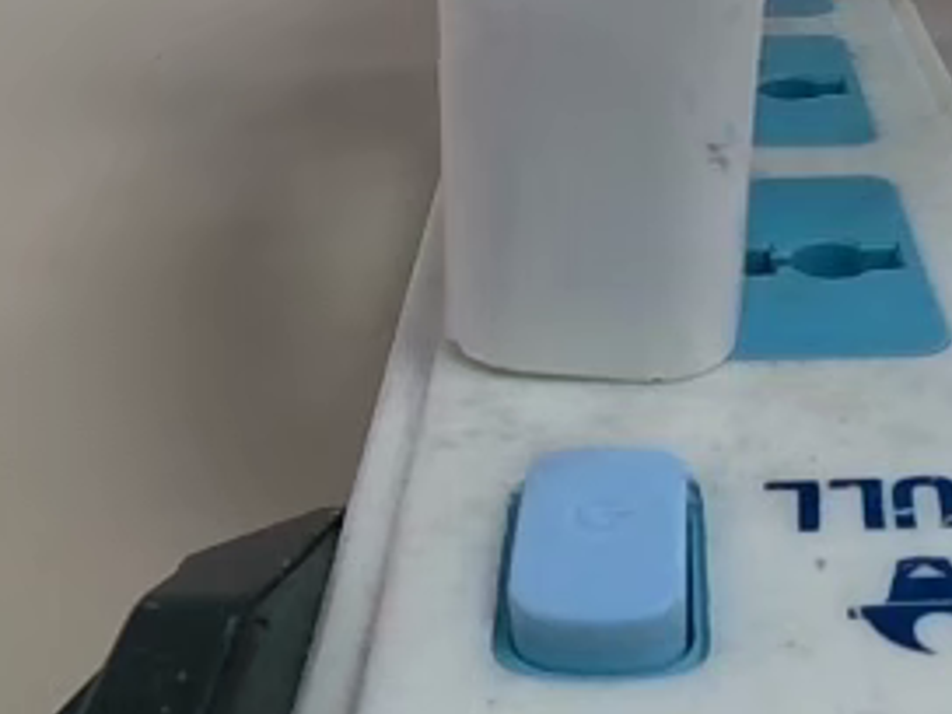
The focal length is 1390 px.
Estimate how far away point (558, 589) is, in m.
0.08
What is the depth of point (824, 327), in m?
0.11
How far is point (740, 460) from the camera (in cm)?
9.7
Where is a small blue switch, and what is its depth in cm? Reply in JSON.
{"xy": [596, 600], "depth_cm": 8.2}
